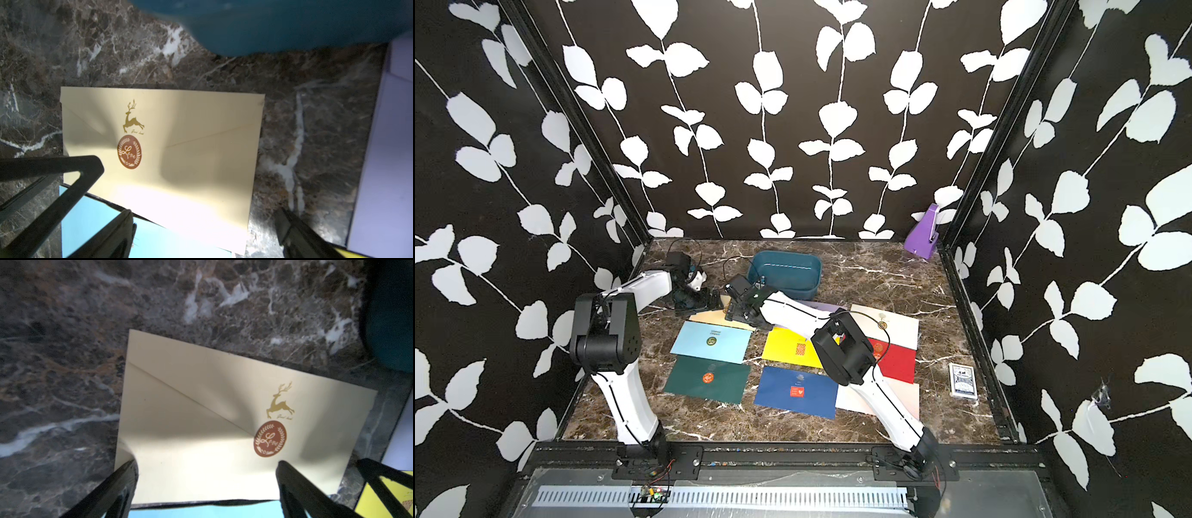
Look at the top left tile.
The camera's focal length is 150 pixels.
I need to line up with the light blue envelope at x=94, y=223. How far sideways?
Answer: Left: 5.1 in
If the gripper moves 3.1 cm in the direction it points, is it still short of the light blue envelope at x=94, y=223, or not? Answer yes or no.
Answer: Yes
